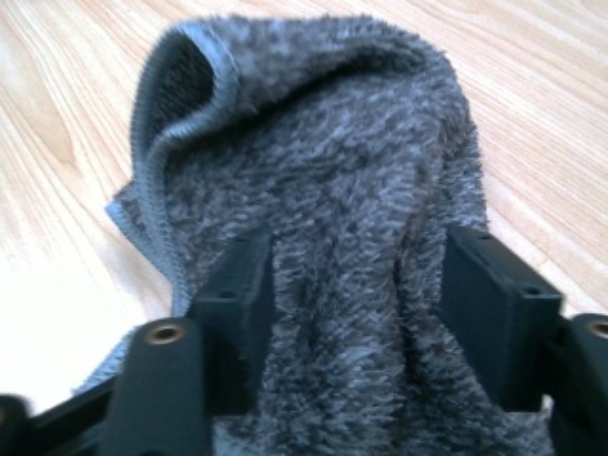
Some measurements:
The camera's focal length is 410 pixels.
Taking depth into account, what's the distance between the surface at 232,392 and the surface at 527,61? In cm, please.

~23.3 cm

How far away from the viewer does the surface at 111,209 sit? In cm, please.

~14.1 cm

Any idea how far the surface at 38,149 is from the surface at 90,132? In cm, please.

~2.3 cm

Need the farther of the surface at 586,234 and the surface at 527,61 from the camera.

The surface at 527,61

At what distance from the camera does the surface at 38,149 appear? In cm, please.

~19.6 cm

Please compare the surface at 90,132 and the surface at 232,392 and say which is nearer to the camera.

The surface at 232,392

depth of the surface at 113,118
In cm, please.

~20.5 cm

